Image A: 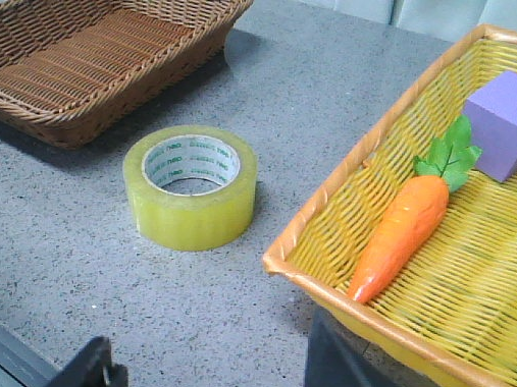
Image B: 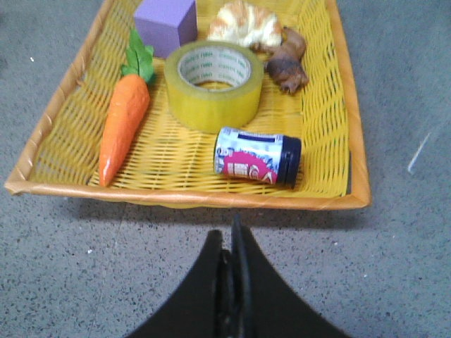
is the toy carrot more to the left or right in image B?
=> left
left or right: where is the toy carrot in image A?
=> right
